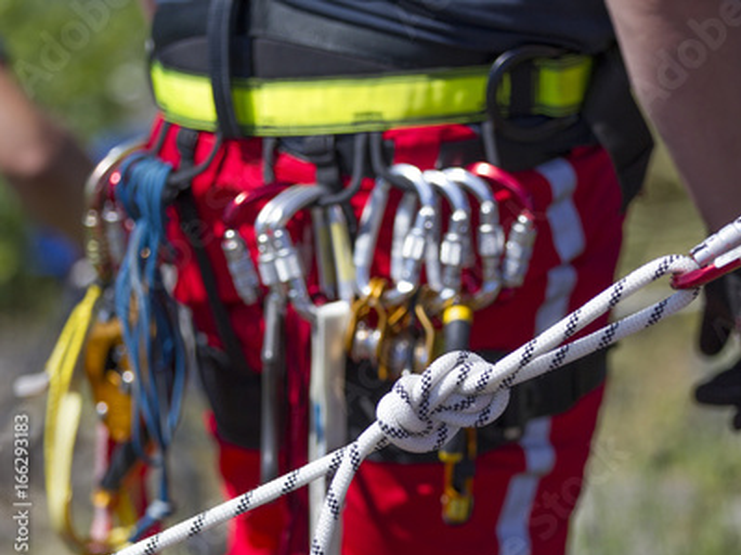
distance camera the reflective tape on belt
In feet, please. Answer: 5.1 feet.
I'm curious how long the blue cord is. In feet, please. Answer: 1.0 feet.
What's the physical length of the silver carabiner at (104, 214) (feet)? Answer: 0.4 feet.
